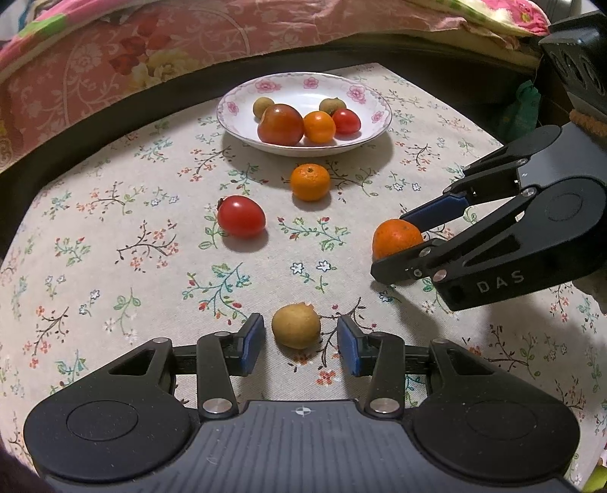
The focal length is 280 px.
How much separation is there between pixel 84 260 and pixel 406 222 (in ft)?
0.84

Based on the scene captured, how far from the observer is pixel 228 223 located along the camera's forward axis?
19.0 cm

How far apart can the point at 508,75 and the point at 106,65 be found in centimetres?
116.6

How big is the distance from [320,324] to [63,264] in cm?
22.6

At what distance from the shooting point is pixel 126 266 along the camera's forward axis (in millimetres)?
189

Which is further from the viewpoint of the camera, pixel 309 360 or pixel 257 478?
pixel 309 360

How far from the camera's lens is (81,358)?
0.14 meters

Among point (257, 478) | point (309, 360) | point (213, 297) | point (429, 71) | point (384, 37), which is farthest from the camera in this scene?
point (429, 71)

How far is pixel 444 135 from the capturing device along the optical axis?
0.991ft

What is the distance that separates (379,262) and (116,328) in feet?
0.60

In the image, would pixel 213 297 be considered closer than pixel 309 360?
No

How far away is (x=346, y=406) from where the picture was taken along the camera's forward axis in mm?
62

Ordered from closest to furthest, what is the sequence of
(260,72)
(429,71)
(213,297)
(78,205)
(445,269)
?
1. (445,269)
2. (213,297)
3. (78,205)
4. (260,72)
5. (429,71)

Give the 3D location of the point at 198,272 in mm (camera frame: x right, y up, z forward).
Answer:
(-73, -12, 190)

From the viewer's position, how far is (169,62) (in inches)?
10.11

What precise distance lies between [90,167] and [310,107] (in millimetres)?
279

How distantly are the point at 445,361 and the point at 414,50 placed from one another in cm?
60.5

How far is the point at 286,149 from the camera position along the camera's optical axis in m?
0.22

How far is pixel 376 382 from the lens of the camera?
7.2 centimetres

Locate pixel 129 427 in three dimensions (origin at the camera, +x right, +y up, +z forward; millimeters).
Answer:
(-39, -38, 46)

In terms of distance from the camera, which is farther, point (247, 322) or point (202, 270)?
point (202, 270)

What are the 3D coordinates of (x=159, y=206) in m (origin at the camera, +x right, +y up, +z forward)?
(-0.127, 0.045, 0.226)

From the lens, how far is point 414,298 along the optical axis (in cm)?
18.3
